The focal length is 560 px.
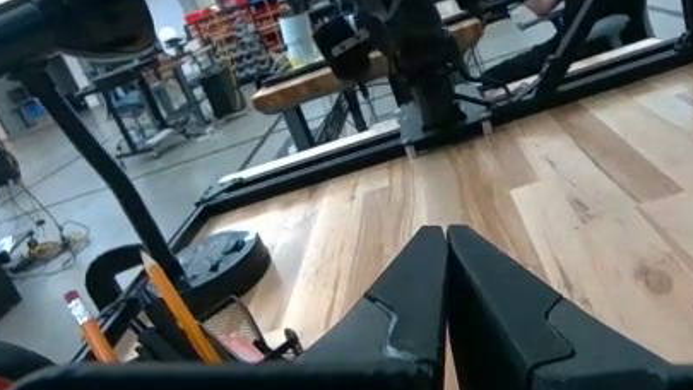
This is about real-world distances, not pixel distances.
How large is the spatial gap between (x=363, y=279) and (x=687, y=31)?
0.556 metres

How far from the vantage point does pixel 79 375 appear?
38 millimetres

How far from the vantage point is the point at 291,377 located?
3.6 centimetres

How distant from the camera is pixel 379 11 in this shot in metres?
0.589

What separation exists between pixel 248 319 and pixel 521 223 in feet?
0.811

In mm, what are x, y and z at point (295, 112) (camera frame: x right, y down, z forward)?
(-171, -286, 1912)

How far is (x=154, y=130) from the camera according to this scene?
19.711 ft

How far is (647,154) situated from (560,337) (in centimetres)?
52.8

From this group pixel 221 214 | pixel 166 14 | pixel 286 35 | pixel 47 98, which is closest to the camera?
pixel 47 98

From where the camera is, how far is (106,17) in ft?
1.709

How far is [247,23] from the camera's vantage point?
545.4 centimetres

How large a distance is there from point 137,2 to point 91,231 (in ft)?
13.638

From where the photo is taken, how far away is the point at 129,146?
5636 mm

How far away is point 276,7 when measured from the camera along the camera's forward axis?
5362 mm

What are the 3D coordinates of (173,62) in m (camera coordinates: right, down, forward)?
(-1.693, -1.318, 5.590)

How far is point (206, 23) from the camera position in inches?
214.55

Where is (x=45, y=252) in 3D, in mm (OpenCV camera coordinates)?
(-2125, 398, 4188)

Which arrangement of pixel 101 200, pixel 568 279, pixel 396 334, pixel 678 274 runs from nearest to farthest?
pixel 396 334, pixel 678 274, pixel 568 279, pixel 101 200

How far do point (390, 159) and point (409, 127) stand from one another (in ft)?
0.179

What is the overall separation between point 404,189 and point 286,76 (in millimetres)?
1407

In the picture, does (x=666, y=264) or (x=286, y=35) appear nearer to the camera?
(x=666, y=264)

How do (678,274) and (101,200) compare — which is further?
(101,200)

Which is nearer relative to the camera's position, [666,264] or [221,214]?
[666,264]
